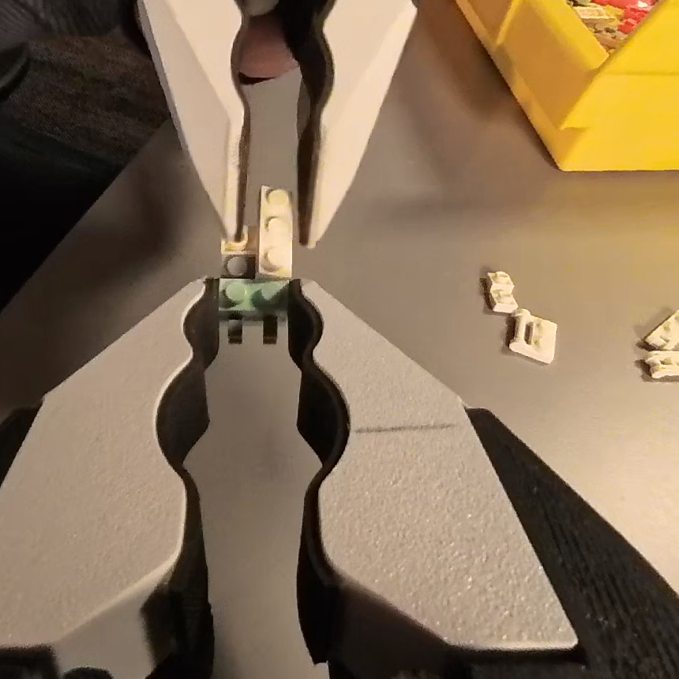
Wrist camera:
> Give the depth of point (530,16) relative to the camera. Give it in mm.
271
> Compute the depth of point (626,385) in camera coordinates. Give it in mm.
228
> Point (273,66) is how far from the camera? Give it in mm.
225
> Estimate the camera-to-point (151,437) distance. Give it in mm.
87
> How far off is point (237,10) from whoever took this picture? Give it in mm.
144
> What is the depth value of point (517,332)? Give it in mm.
225
